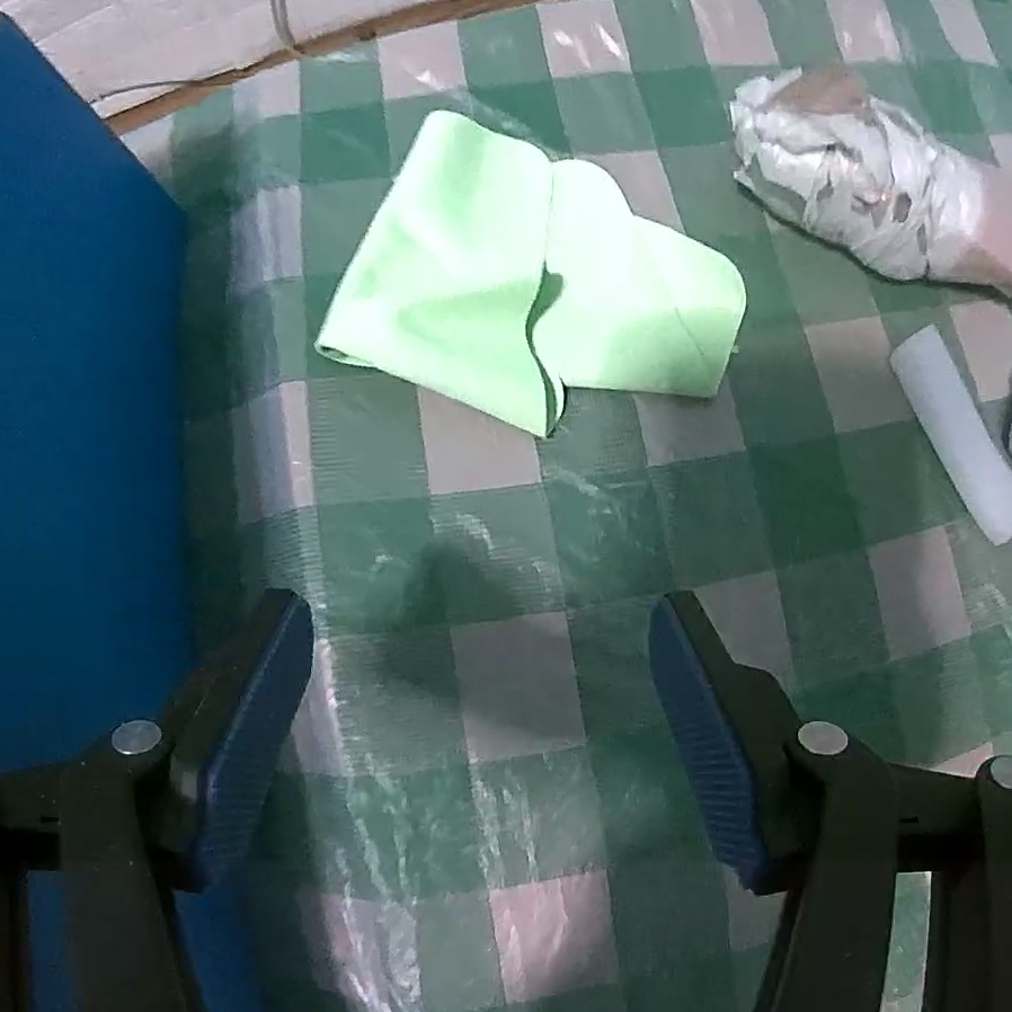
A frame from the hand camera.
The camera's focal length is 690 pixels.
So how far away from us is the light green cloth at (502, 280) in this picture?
0.187 m

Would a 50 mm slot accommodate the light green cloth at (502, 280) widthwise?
no

